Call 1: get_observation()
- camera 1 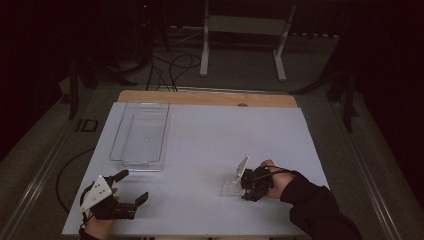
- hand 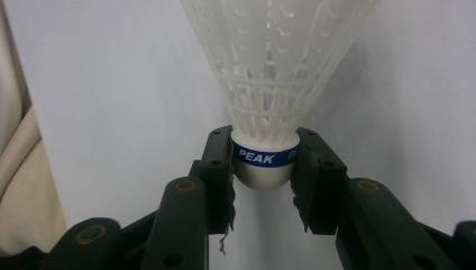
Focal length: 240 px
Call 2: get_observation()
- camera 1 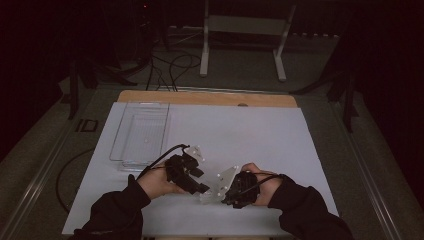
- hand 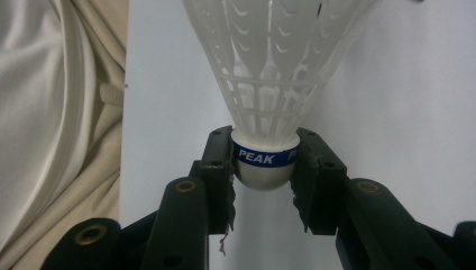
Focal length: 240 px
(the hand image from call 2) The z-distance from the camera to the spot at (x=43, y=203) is 20.1 centimetres.
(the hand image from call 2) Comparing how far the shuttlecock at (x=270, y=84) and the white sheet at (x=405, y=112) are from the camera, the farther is the white sheet.
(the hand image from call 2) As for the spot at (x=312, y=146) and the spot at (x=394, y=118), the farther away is the spot at (x=394, y=118).
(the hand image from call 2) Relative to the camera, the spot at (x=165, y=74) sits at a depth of 18.0 centimetres.
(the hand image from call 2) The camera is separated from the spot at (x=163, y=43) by 18.1 centimetres.
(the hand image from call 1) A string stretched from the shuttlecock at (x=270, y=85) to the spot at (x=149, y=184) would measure 9.7 centimetres.
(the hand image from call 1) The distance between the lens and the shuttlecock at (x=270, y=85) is 5.9 centimetres.
